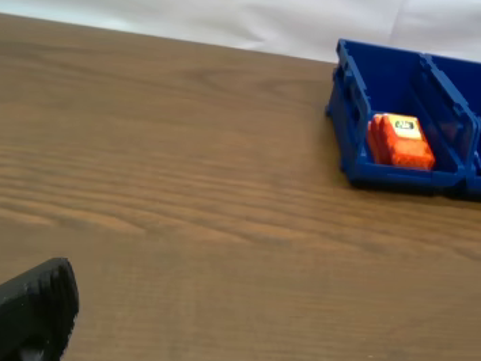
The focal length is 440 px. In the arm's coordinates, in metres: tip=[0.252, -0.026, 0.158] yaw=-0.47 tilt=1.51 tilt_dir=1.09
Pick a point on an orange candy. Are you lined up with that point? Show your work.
Orange candy: at (400, 147)
Going straight down, the gripper lands: below the picture
Gap right in the picture ≈ 0.114 m
Gap up in the picture ≈ 0.266 m
Picture right, in the arm's axes = (cos(yaw), sin(yaw)) = (cos(-0.47), sin(-0.47)) = (0.892, -0.453)
Picture up, in the arm's axes = (-sin(yaw), cos(yaw)) = (0.453, 0.892)
Move = gap right × picture right + gap up × picture up = 0.114 × (0.892, -0.453) + 0.266 × (0.453, 0.892) = (0.222, 0.186) m
Target = tip + move = (0.252, -0.026) + (0.222, 0.186) = (0.474, 0.160) m
Length of the move = √(0.222² + 0.186²) = 0.290 m
Lined up (within 0.02 m)? 0.290 ≥ 0.02, so no
